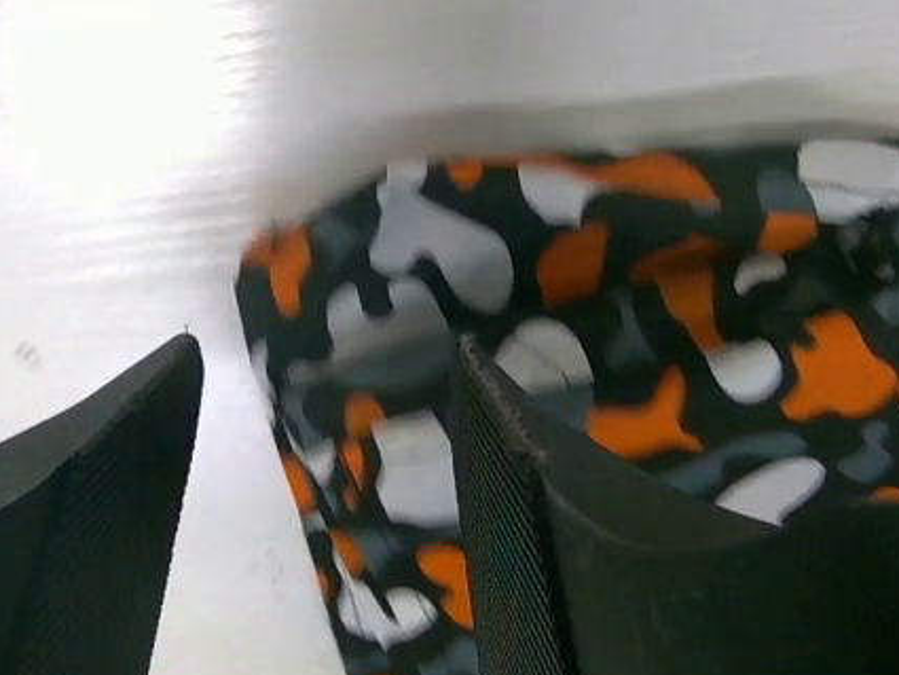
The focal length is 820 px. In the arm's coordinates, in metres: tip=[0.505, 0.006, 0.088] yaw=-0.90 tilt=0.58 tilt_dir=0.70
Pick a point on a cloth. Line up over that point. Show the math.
Cloth: pixel (787, 324)
Going straight down, the gripper lands at: (338, 265)
Error right in the picture ≈ 0.100 m
Error up in the picture ≈ -0.006 m
Picture right, in the arm's axes = (cos(yaw), sin(yaw)) = (cos(-0.90), sin(-0.90)) = (0.622, -0.783)
Picture up, in the arm's axes = (-sin(yaw), cos(yaw)) = (0.783, 0.622)
Move = error right × picture right + error up × picture up = 0.100 × (0.622, -0.783) + (-0.006) × (0.783, 0.622) = (0.058, -0.082) m
Target = tip + move = (0.505, 0.006) + (0.058, -0.082) = (0.563, -0.076) m
Distance to move = √(0.058² + (-0.082)²) = 0.100 m
Already lined up (within 0.02 m)? 0.100 ≥ 0.02, so no
